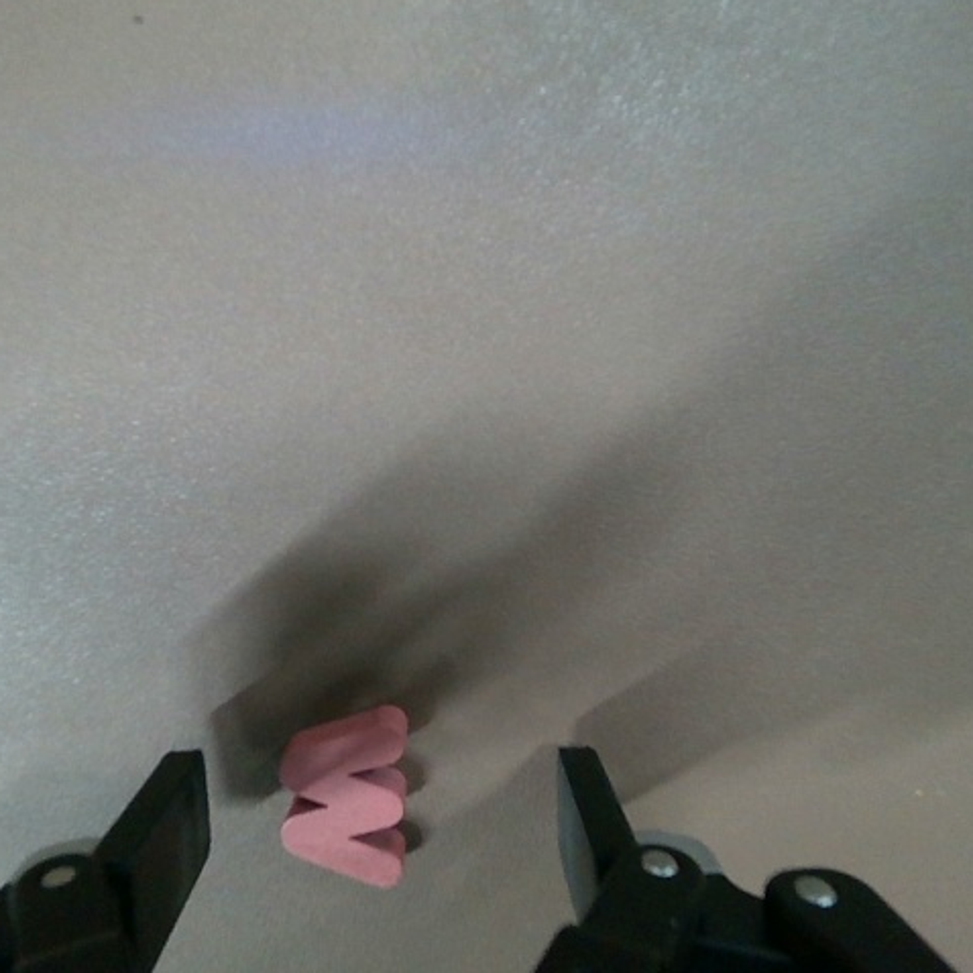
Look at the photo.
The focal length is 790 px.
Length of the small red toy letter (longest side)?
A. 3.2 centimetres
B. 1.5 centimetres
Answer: A. 3.2 centimetres
